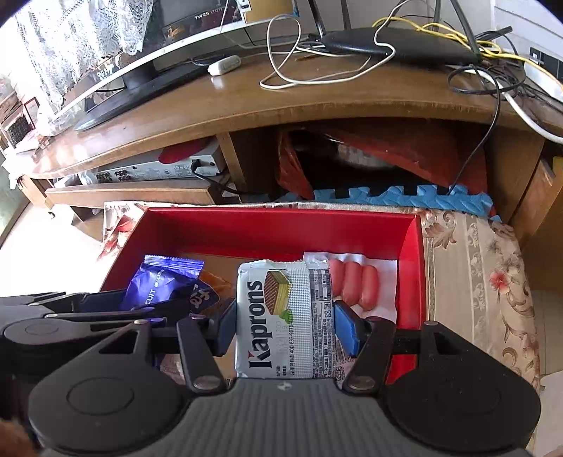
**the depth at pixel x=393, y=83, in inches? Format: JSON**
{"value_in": 8.7}

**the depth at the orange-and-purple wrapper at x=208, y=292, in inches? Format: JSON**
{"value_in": 9.1}

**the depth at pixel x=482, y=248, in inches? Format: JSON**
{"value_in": 8.6}

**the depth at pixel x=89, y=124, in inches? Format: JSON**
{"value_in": 17.8}

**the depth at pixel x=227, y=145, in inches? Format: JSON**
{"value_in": 11.9}

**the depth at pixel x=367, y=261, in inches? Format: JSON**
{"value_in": 9.5}

